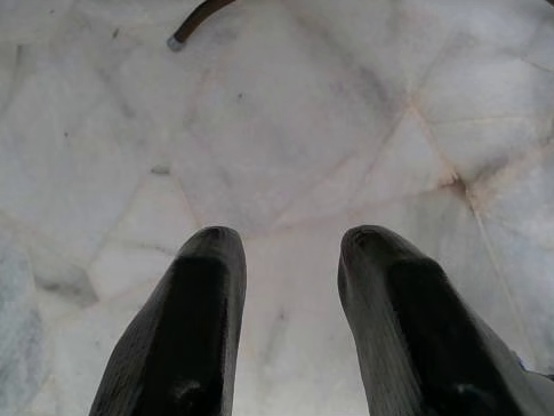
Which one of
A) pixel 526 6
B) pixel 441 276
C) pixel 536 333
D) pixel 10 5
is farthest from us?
pixel 10 5

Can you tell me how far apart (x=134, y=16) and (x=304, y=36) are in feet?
1.066

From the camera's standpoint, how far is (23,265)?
0.794 meters

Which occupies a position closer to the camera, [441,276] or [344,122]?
[441,276]

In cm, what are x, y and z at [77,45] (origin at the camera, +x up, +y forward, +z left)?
(30.8, 85.5, 37.8)

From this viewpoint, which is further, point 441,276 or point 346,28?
point 346,28

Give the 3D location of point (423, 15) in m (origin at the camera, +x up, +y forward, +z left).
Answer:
(0.318, 0.767, -0.241)

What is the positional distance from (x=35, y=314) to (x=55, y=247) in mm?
118

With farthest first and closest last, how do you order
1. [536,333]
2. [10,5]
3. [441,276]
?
[10,5], [536,333], [441,276]

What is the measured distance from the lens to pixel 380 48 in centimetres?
76.6

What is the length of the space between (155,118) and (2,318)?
439 millimetres

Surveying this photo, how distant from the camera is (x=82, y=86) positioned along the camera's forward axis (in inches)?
33.11

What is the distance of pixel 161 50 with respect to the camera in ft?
2.732

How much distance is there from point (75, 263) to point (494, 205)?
677mm

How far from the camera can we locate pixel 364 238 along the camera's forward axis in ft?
0.296

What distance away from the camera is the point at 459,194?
2.280 ft

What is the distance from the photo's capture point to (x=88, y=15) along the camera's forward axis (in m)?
0.862

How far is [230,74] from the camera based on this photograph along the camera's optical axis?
0.803m

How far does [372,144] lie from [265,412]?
17.21 inches

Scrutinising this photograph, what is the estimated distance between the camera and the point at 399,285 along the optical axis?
2.72 inches

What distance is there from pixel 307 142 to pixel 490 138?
27.6 cm

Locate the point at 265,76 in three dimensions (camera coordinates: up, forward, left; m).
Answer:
(0.226, 0.791, 0.020)

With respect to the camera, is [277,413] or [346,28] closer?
[277,413]
